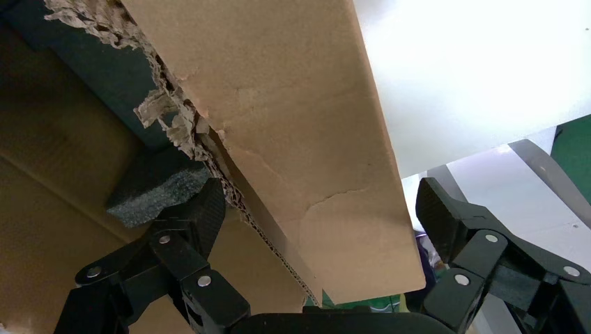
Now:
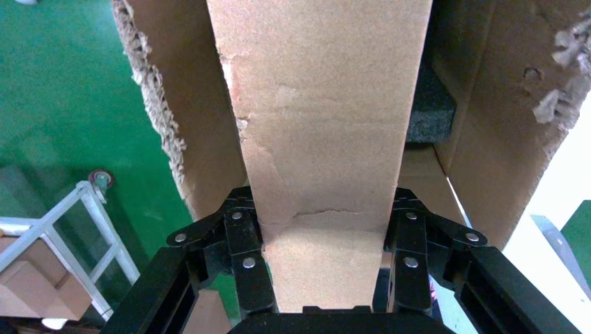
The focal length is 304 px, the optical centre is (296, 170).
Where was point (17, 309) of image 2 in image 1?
out of view
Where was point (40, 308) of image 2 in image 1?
out of view
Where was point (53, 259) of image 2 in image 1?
out of view
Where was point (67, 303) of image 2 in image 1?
out of view
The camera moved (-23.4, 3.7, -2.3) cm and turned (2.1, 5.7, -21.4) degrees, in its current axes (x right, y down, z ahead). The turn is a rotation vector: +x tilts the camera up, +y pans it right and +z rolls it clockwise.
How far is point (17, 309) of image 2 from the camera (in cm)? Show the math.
Same point in image 1: out of view, so can't triangulate
Estimated depth: about 93.2 cm
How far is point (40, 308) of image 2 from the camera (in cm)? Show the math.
Same point in image 1: out of view, so can't triangulate
Estimated depth: about 96.3 cm
